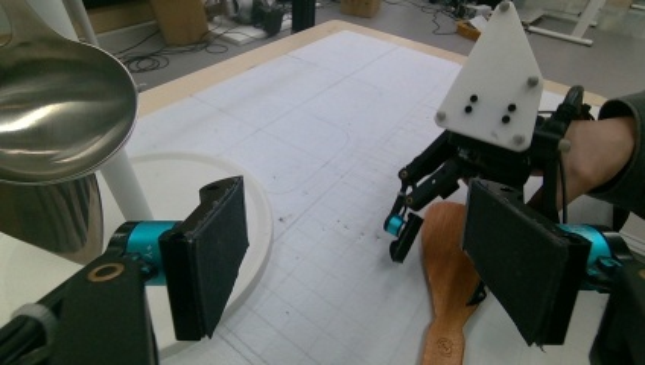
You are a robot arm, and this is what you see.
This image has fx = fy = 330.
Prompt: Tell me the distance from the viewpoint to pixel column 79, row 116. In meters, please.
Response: 0.142 meters

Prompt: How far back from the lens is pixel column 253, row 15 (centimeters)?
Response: 238.5 centimeters

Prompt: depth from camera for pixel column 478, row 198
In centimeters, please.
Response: 9.5 centimeters

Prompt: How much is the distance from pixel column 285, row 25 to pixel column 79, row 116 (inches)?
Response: 105.1 inches

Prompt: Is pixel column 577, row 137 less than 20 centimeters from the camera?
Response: No

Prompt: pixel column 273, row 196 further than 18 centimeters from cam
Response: Yes

